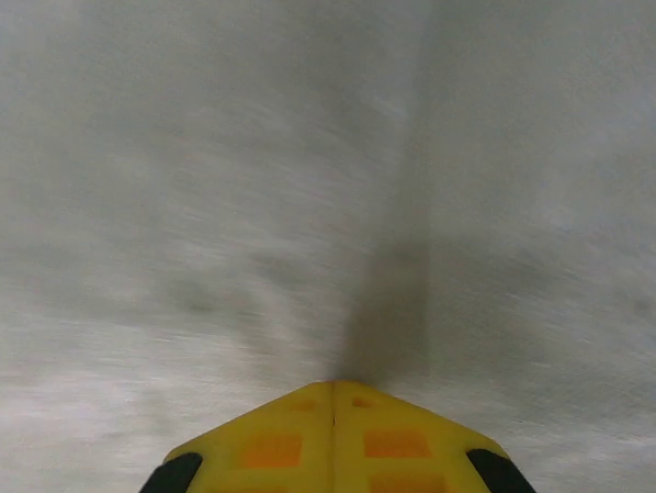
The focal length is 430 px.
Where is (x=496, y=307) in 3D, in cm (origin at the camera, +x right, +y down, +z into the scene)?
(3.4, 1.2, 8.5)

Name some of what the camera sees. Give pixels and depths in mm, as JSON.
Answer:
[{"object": "blurred cloth", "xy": [194, 176], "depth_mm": 84}]

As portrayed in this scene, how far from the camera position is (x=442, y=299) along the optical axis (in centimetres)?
8.6

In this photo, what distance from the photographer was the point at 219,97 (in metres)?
0.08

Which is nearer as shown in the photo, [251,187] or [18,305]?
[251,187]

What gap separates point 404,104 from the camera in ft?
0.24

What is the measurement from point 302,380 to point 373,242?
39mm

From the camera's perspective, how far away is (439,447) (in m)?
0.07

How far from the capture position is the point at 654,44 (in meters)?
0.06

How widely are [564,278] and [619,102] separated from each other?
32 mm

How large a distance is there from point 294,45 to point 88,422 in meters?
0.11

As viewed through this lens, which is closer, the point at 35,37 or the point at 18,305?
the point at 35,37

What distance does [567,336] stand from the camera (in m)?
0.09

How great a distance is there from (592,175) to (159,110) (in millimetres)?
79

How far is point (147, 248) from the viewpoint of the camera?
91 millimetres

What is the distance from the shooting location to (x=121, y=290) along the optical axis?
97 millimetres

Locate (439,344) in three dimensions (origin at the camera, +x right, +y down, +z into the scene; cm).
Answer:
(2.3, 2.1, 9.0)
